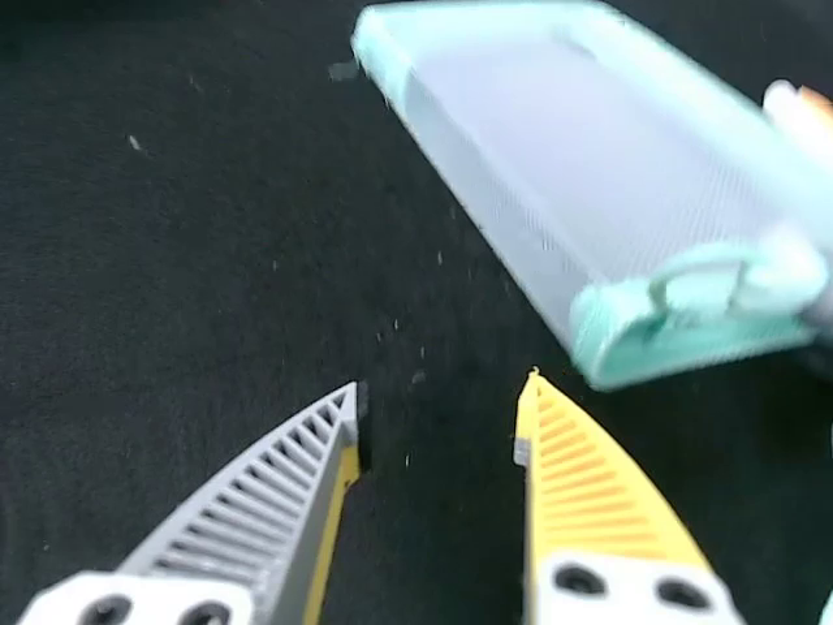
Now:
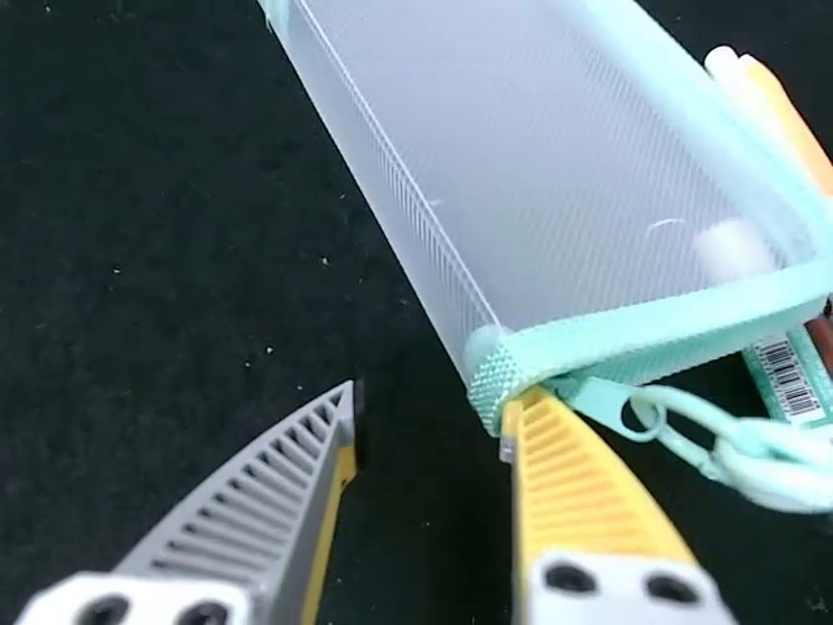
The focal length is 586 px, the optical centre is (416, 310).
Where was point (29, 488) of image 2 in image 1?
[193, 405]
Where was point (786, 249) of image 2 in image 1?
out of view
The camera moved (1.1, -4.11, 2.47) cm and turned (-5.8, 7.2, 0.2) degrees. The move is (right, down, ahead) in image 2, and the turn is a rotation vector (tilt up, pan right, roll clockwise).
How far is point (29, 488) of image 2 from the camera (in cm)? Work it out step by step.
Same point in image 1: (193, 405)
Lens distortion: small
With the camera's turn undone = (193, 405) rotated by (5.8, -7.2, -0.2) degrees = (107, 350)
Disparity in y = 350 - 488 = -138 px
Pixels from centre = 350 - 310 = 40 px
Depth = (focal length × move down - pixels from centre × move ahead) / disparity = (586 × (-4.11) - 40 × 2.47) / (-138) = (-2408.46 - 98.8) / (-138) = -2507.26 / (-138) = 18.2 cm
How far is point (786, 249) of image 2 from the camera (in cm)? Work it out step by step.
Same point in image 1: out of view, so can't triangulate
Estimated depth ≈ 19.5 cm
